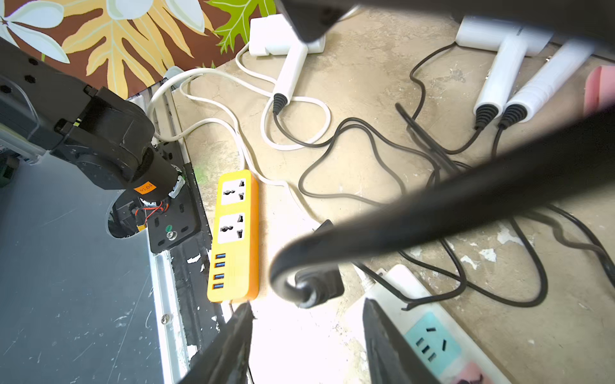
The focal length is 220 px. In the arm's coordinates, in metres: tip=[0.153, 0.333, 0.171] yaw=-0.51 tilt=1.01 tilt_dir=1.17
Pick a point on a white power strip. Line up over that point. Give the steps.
White power strip: at (425, 319)
Where the gripper would land: (332, 322)
Gap right in the picture ~ 0.087 m
Gap up in the picture ~ 0.003 m
Picture right, in the arm's axes = (cos(yaw), sin(yaw)) = (cos(-0.51), sin(-0.51)) = (0.873, -0.488)
Picture up, in the arm's axes = (-sin(yaw), cos(yaw)) = (0.488, 0.873)
Move = gap right * picture right + gap up * picture up = 0.087 * (0.873, -0.488) + 0.003 * (0.488, 0.873) = (0.077, -0.040) m
New position = tip + move = (0.153, 0.333) + (0.077, -0.040) = (0.230, 0.293) m
Length of the move = sqrt(0.077**2 + (-0.040)**2) = 0.087 m
Lined up before moving (within 0.02 m)? 0.087 >= 0.02, so no
